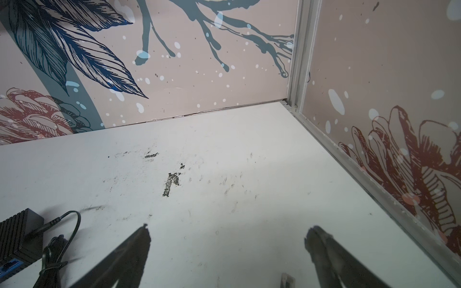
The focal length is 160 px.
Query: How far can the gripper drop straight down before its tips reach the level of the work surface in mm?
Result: ~110 millimetres
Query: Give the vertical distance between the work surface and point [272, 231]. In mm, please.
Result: ~0 millimetres
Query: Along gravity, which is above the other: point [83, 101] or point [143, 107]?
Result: point [83, 101]
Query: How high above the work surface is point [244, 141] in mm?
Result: ~0 millimetres
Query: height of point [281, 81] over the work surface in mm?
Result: ~36 millimetres
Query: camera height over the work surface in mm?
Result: ~206 millimetres
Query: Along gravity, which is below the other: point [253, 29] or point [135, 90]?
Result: point [135, 90]
